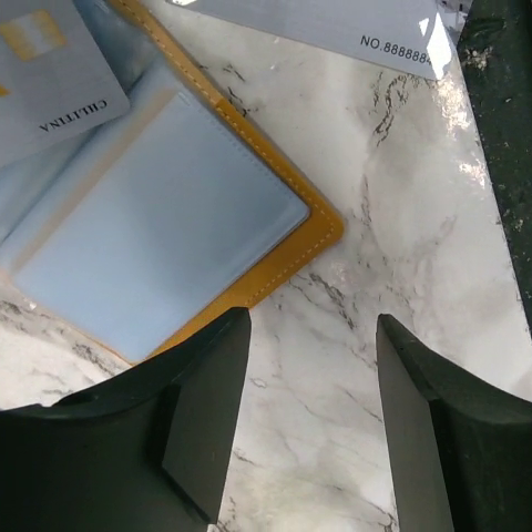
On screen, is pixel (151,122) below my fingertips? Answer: No
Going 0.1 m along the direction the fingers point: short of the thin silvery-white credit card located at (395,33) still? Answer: No
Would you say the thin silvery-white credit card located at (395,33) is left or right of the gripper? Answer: Right
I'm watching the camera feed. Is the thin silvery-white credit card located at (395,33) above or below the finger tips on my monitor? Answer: Above
